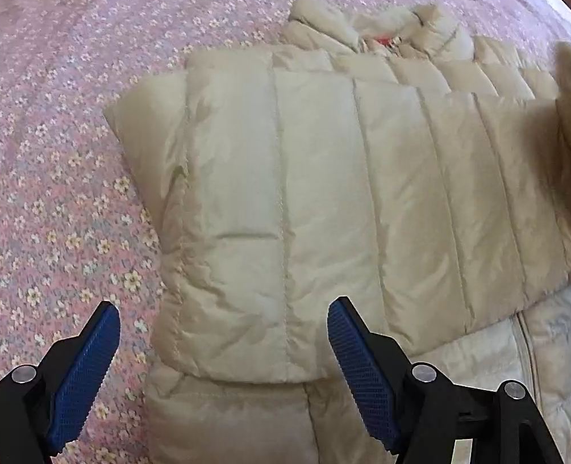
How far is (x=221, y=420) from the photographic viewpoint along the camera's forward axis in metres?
0.14

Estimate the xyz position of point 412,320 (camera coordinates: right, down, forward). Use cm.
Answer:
(6.8, 4.6, 17.4)

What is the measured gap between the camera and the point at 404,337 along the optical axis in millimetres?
169

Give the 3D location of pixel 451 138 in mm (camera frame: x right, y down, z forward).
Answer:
(109, -58, 204)

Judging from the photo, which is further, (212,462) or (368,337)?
(212,462)

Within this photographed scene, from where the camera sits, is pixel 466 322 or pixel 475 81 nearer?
pixel 466 322

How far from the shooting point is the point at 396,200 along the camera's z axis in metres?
0.18

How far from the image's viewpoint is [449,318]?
17.5 cm

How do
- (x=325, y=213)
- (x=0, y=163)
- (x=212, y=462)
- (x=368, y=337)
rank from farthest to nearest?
(x=0, y=163) → (x=325, y=213) → (x=212, y=462) → (x=368, y=337)

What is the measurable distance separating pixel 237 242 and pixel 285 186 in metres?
0.04

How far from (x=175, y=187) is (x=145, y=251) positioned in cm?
6.1

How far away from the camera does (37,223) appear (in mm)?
196

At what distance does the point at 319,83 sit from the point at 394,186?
7.1 cm

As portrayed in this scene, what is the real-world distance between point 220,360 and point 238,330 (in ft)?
0.05

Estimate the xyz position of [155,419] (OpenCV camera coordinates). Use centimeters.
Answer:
(-5.6, 8.7, 13.6)

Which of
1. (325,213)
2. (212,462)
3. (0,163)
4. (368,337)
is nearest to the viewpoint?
(368,337)

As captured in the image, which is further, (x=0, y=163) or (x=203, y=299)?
(x=0, y=163)

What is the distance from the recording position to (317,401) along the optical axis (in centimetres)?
15.4

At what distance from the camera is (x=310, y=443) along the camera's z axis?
14.4 cm

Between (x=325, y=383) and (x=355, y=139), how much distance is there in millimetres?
125

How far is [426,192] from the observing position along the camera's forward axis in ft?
0.62

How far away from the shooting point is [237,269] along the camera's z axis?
0.15 meters

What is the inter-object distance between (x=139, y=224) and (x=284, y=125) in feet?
0.35
